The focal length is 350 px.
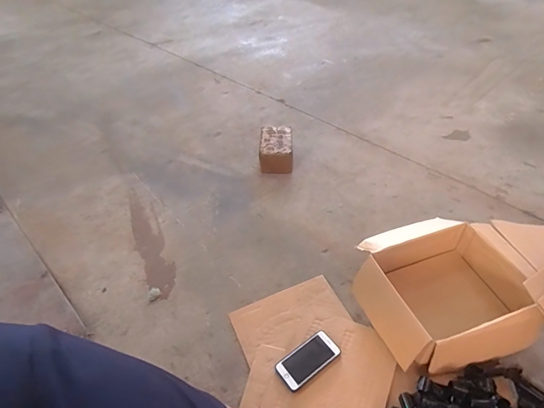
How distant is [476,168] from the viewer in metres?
1.361

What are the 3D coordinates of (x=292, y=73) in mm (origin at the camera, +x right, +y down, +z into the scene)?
(121, -764, 2091)

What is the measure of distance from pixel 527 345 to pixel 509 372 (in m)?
0.100

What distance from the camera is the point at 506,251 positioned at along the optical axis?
2.927ft

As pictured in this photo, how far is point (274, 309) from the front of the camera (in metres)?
0.965

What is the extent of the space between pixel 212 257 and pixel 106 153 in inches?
35.88

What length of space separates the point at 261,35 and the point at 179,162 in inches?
60.13

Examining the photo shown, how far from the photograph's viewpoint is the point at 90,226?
1293mm

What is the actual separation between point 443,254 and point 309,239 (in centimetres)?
40.8

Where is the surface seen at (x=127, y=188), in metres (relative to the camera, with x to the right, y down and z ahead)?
(-0.576, -0.059, 1.422)

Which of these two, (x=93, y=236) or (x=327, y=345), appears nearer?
(x=327, y=345)

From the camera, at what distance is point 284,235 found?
1.176 m

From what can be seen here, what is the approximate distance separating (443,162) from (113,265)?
1.286 metres

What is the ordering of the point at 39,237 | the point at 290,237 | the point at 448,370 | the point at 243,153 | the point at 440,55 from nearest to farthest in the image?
the point at 448,370 < the point at 290,237 < the point at 39,237 < the point at 243,153 < the point at 440,55

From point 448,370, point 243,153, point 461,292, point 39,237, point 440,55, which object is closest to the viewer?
point 448,370

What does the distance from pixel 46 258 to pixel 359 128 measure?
53.44 inches

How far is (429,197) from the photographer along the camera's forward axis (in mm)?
1255

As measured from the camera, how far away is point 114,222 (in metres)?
1.299

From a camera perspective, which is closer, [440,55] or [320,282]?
[320,282]

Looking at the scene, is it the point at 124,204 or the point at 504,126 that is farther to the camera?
the point at 504,126

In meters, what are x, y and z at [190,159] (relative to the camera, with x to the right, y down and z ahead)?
(-0.348, -0.191, 1.529)

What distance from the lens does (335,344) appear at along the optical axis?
0.858 m

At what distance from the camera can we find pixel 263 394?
2.633 feet
